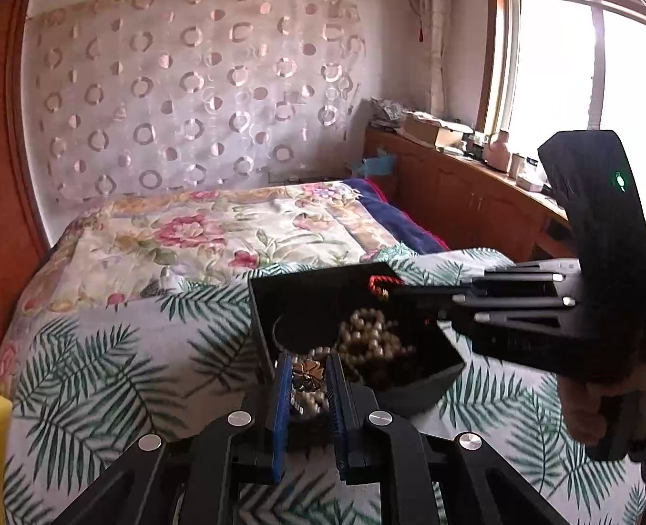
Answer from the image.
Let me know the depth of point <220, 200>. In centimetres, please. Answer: 122.0 centimetres
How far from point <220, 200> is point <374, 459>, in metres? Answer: 1.287 metres
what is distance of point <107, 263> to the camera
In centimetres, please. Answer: 73.9 centimetres
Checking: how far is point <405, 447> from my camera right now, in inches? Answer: 2.5 inches
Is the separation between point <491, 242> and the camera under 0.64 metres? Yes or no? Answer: No
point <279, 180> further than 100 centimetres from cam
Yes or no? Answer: Yes
